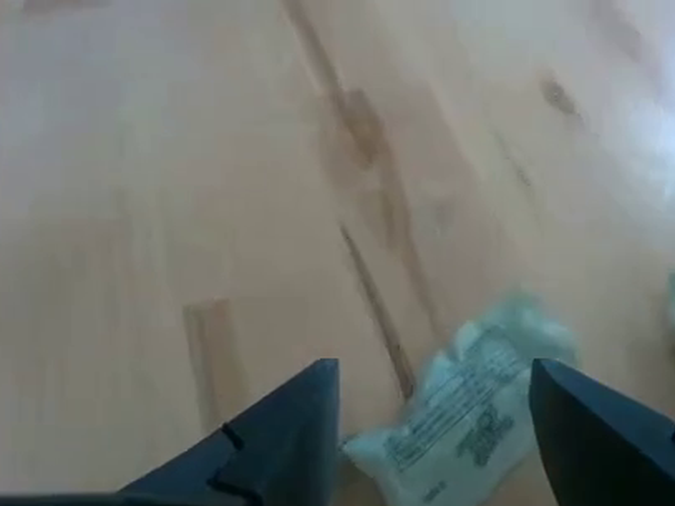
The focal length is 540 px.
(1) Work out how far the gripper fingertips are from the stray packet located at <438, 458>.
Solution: 0.014 m.
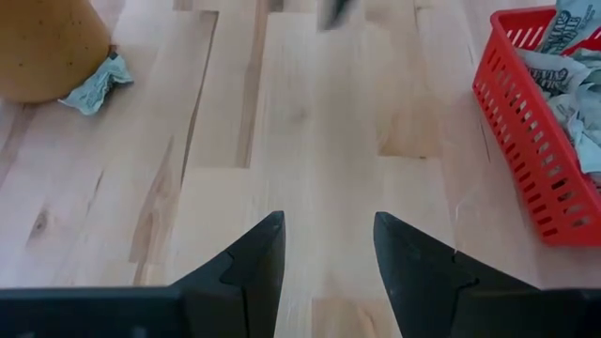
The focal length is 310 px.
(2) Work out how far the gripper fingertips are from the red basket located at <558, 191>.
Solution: 0.139 m.
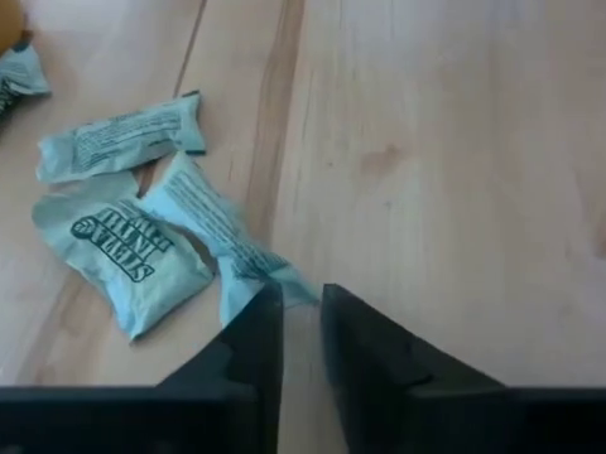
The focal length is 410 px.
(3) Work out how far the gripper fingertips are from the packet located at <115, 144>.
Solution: 0.081 m.
